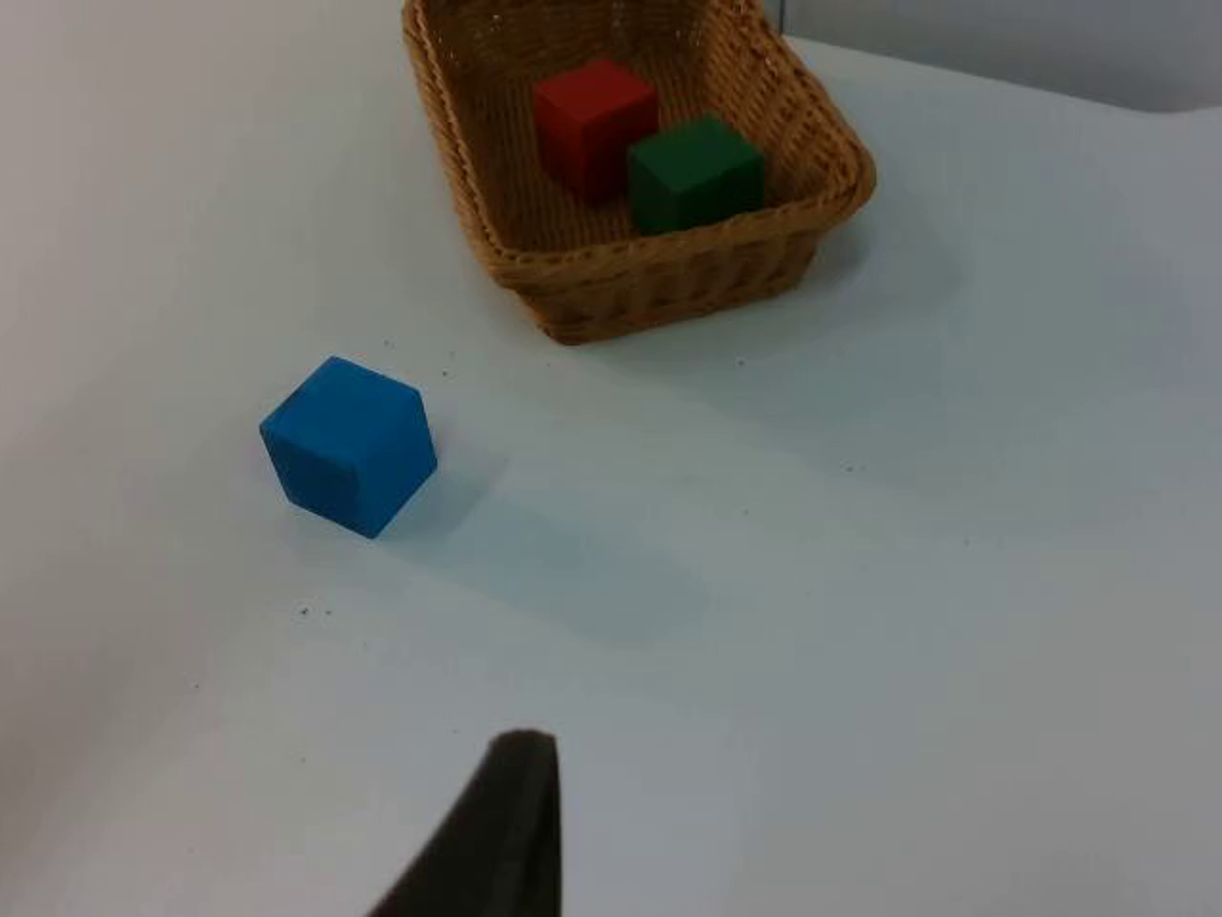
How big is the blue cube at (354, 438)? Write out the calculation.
True size ≈ 7.4 cm
Opposite edges: (297, 504), (403, 384)
Apparent size = √((403 − 297)² + (504 − 384)²) = 160 px
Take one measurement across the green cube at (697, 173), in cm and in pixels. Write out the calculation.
True size ≈ 6.8 cm
Opposite edges: (631, 192), (761, 155)
Apparent size = √((761 − 631)² + (192 − 155)²) = 135 px
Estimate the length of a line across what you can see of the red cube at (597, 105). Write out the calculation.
True size ≈ 6.7 cm
Opposite edges: (557, 179), (620, 65)
Apparent size = √((620 − 557)² + (179 − 65)²) = 130 px
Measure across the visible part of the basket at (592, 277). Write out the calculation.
True size ≈ 19.4 cm
Opposite edges: (453, 187), (818, 82)
Apparent size = √((818 − 453)² + (187 − 82)²) = 380 px
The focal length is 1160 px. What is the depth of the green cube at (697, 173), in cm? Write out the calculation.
Depth = focal length × true size ÷ apparent size = 1160 × 6.8 ÷ 135 = 58.4 cm
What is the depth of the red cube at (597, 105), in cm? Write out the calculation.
Depth = focal length × true size ÷ apparent size = 1160 × 6.7 ÷ 130 = 59.8 cm
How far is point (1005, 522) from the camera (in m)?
0.489
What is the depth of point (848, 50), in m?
0.741
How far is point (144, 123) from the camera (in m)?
0.736
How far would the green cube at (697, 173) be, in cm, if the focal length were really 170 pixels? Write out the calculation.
Depth = focal length × true size ÷ apparent size = 170 × 6.8 ÷ 135 = 8.6 cm
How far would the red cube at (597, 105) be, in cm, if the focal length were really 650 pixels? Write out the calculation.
Depth = focal length × true size ÷ apparent size = 650 × 6.7 ÷ 130 = 33.5 cm
